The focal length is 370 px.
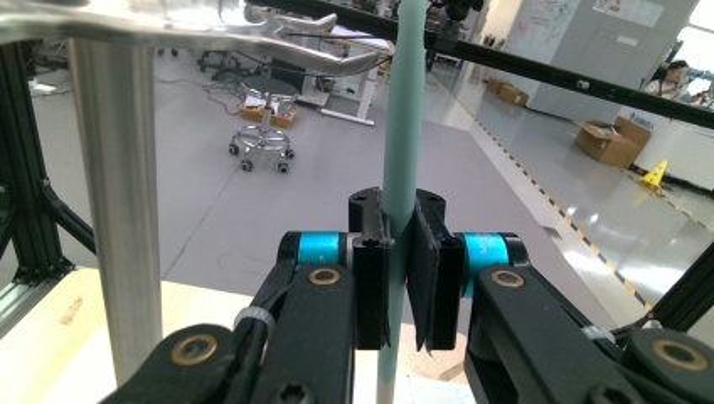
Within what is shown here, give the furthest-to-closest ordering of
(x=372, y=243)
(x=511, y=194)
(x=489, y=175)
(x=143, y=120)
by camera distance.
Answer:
(x=489, y=175), (x=511, y=194), (x=143, y=120), (x=372, y=243)

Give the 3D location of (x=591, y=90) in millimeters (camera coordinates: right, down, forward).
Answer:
(552, -262, 852)

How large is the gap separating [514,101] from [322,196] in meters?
4.624

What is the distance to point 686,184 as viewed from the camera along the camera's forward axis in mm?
3749

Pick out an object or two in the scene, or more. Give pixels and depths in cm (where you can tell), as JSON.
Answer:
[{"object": "green handle", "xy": [403, 108]}, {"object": "shiny metal post", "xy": [118, 209], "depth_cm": 11.2}]

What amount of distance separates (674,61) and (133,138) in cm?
603.6

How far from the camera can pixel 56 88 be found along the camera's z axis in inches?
92.56

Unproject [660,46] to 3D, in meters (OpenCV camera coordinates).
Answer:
(3.733, -1.909, 4.455)

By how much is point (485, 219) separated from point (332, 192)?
38.52 inches

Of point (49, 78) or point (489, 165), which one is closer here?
point (49, 78)

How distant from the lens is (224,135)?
7.782 feet

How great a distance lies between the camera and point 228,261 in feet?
4.707

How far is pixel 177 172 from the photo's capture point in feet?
6.164

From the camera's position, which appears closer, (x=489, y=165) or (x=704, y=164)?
(x=489, y=165)

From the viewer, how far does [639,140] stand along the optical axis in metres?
3.921

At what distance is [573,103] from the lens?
503.8cm

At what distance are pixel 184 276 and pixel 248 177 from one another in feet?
2.616

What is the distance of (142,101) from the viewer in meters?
0.102
